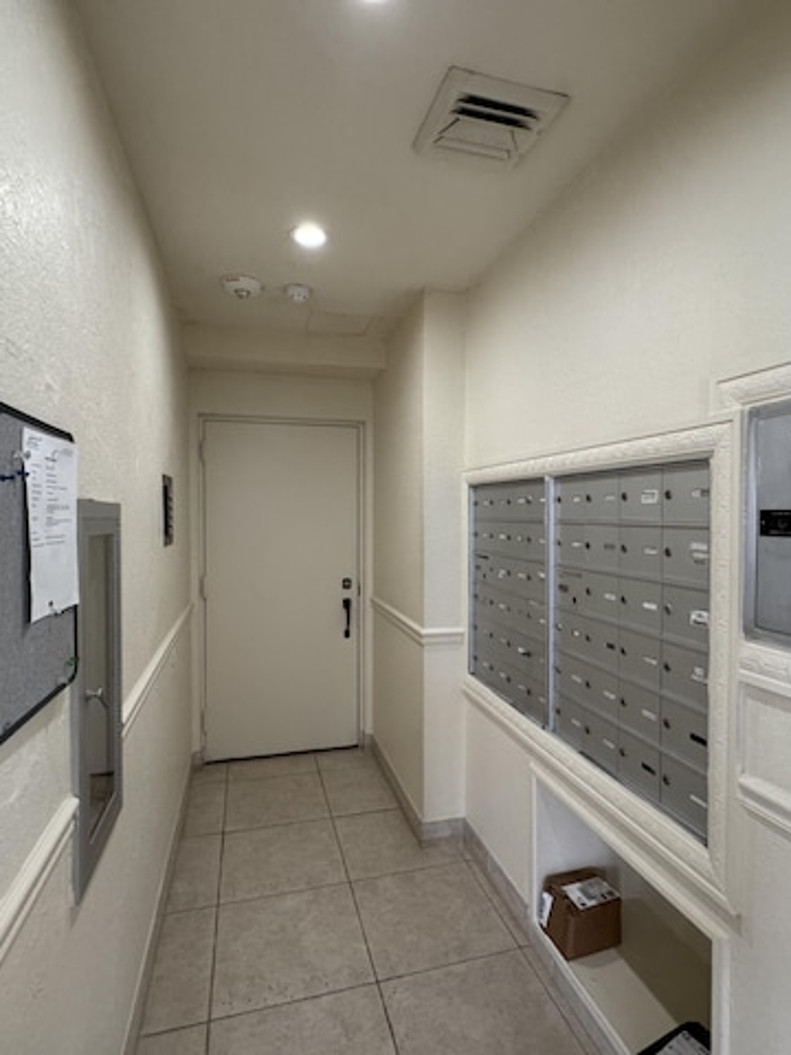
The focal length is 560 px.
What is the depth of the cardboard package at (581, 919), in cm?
177.9
